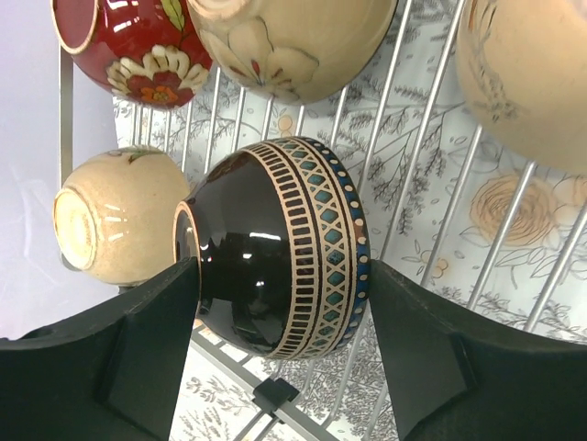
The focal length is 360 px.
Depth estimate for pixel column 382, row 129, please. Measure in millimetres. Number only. 223
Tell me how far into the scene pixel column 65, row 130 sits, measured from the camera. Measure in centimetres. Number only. 27.2
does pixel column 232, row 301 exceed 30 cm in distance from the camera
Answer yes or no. no
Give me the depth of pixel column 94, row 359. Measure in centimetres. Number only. 6.9
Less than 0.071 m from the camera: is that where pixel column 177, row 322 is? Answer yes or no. no
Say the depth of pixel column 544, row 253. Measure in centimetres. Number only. 18.4
